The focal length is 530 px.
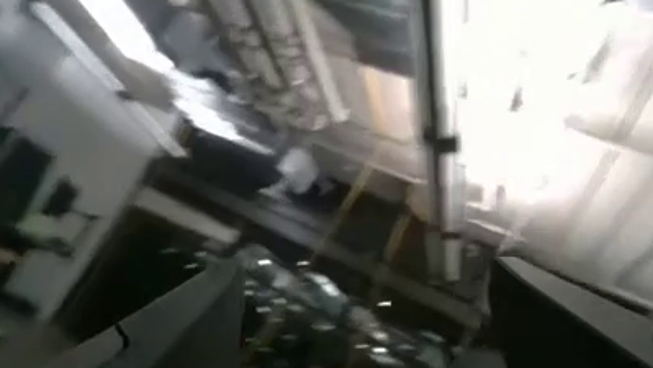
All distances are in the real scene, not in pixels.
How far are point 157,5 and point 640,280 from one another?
4.288 metres

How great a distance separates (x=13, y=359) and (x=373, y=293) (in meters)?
3.034

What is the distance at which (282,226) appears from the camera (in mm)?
5226

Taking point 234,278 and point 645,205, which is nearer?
point 234,278

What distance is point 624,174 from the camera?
3288 mm

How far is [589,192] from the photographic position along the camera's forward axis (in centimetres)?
363.6

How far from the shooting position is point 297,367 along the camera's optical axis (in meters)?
4.472

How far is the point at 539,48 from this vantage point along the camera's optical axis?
107.33 inches

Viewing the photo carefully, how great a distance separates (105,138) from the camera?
4.853 m

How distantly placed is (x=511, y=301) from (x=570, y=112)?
3.307 metres

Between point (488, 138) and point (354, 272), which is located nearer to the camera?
point (488, 138)

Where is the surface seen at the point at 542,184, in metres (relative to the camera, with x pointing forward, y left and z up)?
(3.804, -1.556, -0.001)

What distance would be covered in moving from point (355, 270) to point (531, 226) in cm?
158.8

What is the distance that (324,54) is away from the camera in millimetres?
3554

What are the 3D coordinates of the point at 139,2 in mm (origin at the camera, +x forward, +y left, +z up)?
(3486, 1225, 1193)

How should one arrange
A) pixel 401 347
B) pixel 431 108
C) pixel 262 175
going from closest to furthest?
1. pixel 431 108
2. pixel 401 347
3. pixel 262 175

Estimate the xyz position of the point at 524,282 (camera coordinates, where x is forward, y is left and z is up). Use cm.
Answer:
(9.4, -3.5, -1.7)

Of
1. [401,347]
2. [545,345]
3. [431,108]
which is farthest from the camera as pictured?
[401,347]

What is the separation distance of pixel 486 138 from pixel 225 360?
3723mm

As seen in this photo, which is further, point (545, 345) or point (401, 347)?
point (401, 347)

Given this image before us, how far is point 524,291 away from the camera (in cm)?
9.3

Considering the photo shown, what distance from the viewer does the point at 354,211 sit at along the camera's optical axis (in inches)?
205.80

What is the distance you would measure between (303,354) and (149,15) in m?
2.938
